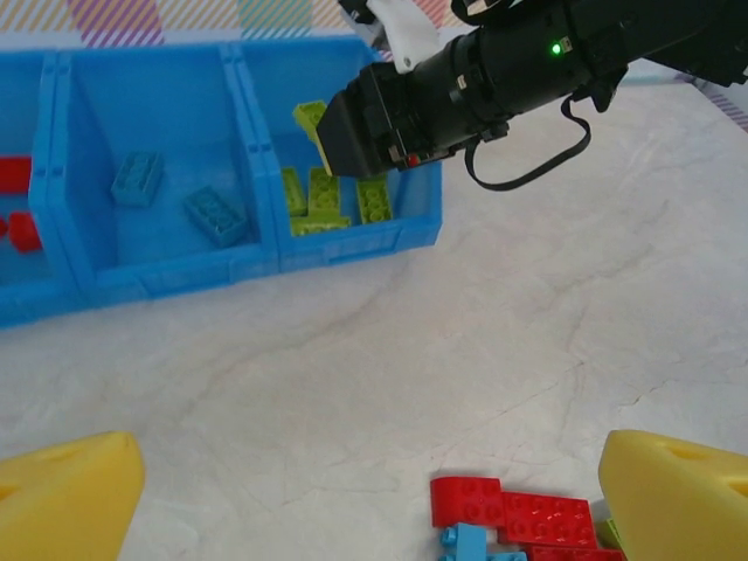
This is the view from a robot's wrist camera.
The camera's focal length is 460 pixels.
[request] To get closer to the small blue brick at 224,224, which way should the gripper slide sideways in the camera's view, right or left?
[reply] Left
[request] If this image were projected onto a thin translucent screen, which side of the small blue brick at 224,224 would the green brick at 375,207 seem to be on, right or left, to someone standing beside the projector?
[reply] Right
